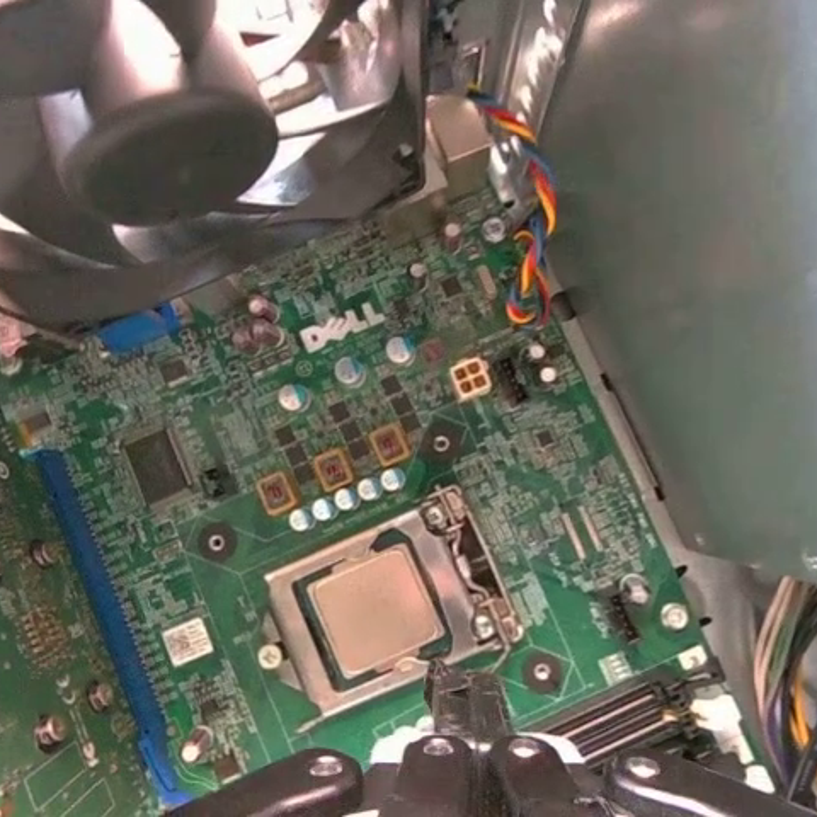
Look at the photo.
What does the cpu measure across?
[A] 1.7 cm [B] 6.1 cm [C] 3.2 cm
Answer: [C] 3.2 cm
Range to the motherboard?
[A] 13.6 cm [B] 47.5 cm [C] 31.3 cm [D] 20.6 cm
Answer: [D] 20.6 cm
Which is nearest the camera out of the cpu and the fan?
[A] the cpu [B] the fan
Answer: [B] the fan
